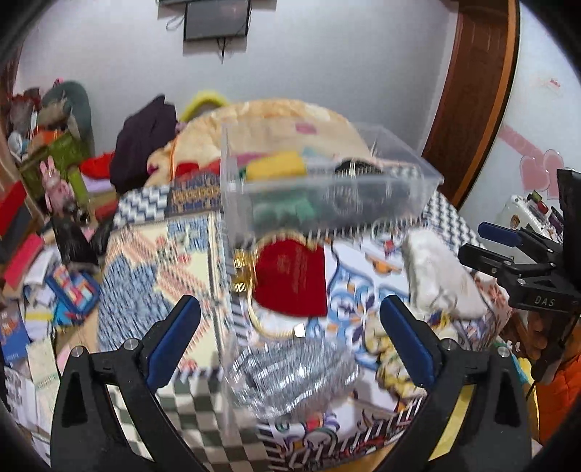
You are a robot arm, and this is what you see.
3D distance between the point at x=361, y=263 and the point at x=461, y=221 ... 9.2 in
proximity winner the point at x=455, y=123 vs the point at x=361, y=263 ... The point at x=361, y=263
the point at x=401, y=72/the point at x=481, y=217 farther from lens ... The point at x=401, y=72
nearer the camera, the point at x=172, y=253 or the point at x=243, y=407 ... The point at x=243, y=407
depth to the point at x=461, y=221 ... 11.7 in
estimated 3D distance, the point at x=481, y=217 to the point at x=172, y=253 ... 61.5 in
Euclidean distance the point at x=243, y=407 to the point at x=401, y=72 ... 88.6 in
